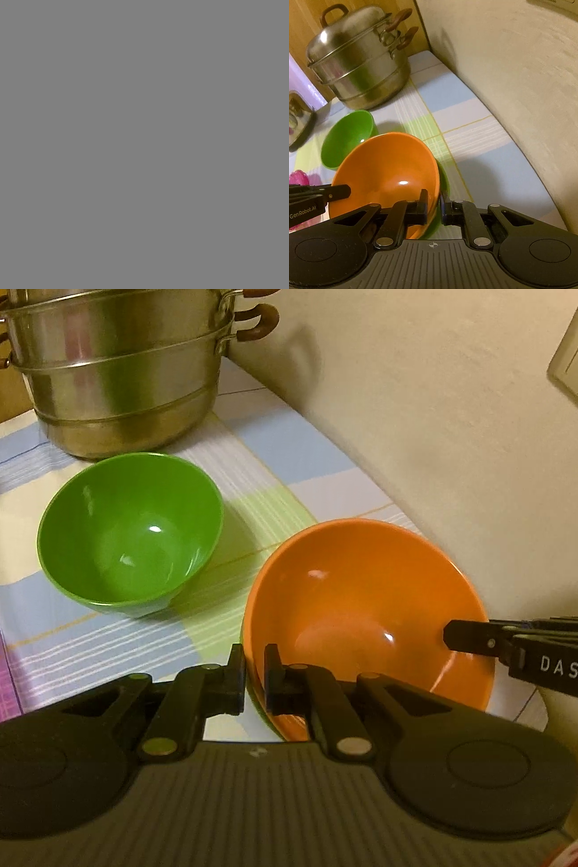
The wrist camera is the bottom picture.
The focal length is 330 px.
- Work out how far the checked cloth seen at (279, 467) is from the camera's viewpoint. Give it in millimeters.
- 400mm.
- Find the distance between the spot at (104, 625) and the camera. Give it in millimeters.
- 258mm.
- Measure the checked cloth seen at (279, 467) to the spot at (299, 318), straight line. Give it in millimeters.
- 251mm.
